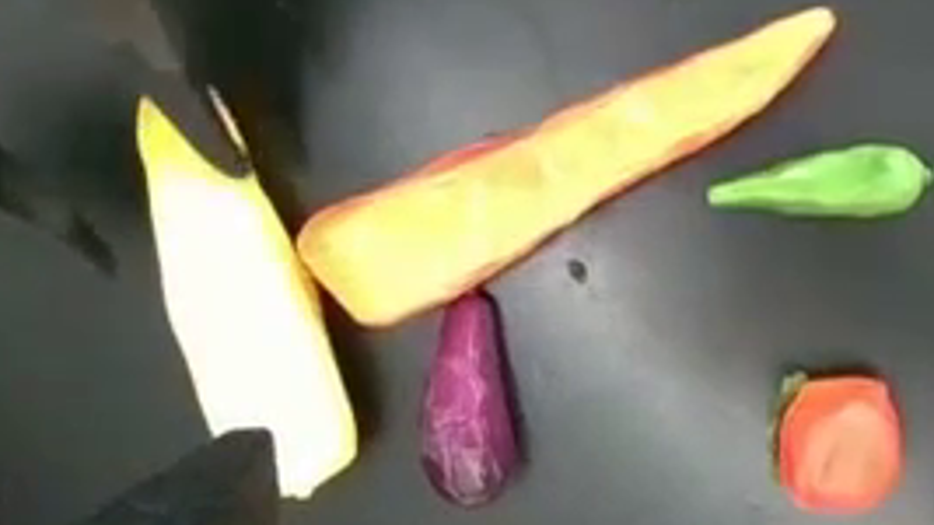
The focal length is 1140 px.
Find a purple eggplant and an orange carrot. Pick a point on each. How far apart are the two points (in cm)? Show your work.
Purple eggplant: at (467, 432), depth ≈ 30.3 cm
Orange carrot: at (407, 246), depth ≈ 28.9 cm
Offset across the image ≈ 5.0 cm
Depth offset = 30.3 - 28.9 = 1.4 cm
Distance = sqrt(offset across the image^2 + depth offset^2) = sqrt(5.0^2 + 1.4^2) = 5.2 cm
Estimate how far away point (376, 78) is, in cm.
32.2
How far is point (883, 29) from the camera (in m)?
0.290
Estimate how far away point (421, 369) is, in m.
0.327
